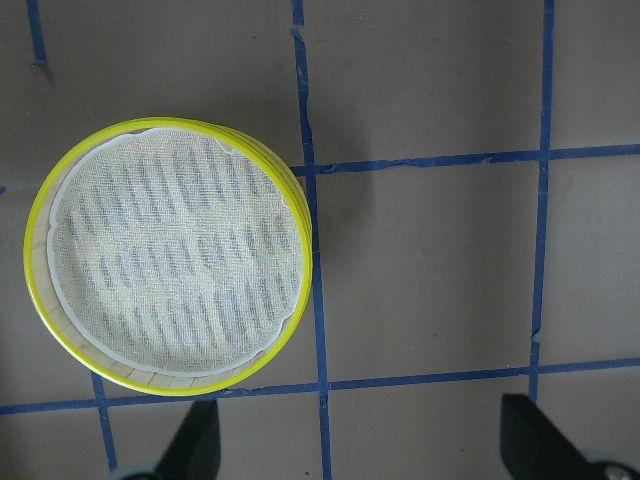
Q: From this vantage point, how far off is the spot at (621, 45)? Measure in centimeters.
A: 44.3 centimeters
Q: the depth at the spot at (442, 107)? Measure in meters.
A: 0.451 meters
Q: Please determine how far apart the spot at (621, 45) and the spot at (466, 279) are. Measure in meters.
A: 0.270 meters
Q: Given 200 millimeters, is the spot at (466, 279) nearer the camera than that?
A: No
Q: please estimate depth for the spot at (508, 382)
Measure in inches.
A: 20.5 inches
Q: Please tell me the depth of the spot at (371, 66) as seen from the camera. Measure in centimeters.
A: 44.1 centimeters
